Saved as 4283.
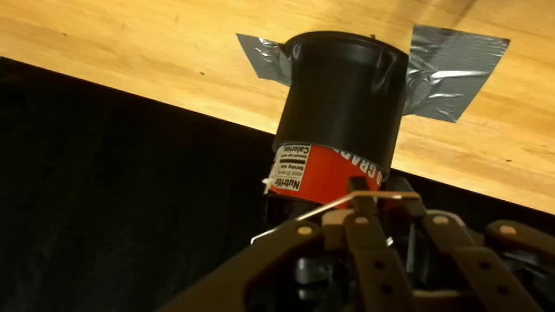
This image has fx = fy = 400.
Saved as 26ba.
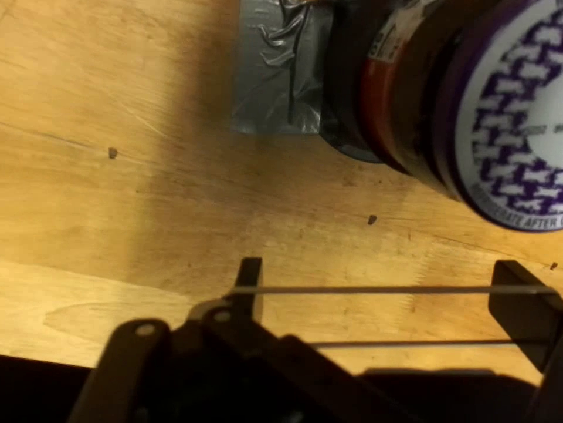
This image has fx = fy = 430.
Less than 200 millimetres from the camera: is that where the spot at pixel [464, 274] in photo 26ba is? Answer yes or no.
no
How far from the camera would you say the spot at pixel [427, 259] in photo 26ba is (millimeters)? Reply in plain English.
About 279 millimetres from the camera.
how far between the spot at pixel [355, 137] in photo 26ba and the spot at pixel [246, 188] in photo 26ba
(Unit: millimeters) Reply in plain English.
Somewhere around 68 millimetres.
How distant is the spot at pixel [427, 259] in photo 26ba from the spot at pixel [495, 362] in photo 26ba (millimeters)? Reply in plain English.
It's about 112 millimetres.
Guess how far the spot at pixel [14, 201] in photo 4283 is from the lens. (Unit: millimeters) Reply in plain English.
780 millimetres from the camera.
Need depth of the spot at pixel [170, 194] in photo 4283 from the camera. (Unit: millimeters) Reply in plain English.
It's 766 millimetres away.
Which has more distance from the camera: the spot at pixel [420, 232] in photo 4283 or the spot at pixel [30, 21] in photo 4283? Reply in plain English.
The spot at pixel [30, 21] in photo 4283 is deeper.
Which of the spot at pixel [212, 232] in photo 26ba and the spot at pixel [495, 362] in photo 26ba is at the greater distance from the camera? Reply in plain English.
Farther: the spot at pixel [495, 362] in photo 26ba
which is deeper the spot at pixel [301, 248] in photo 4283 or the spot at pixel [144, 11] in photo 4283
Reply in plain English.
Probably the spot at pixel [144, 11] in photo 4283.
